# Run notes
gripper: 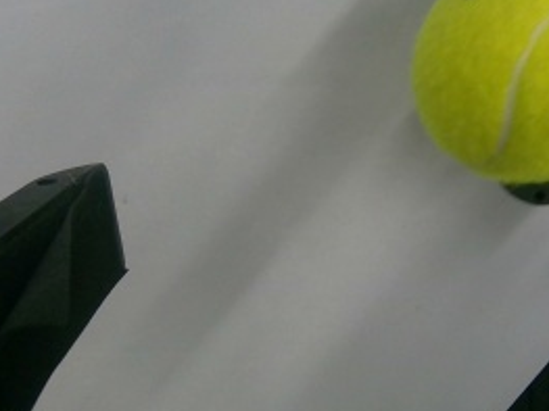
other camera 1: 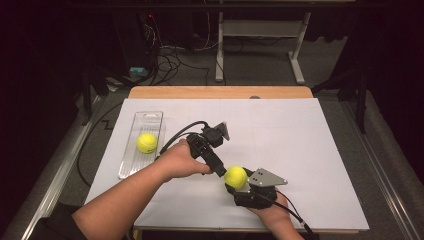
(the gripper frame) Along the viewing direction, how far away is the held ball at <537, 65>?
106 millimeters
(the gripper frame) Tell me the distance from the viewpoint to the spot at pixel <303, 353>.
206 millimeters
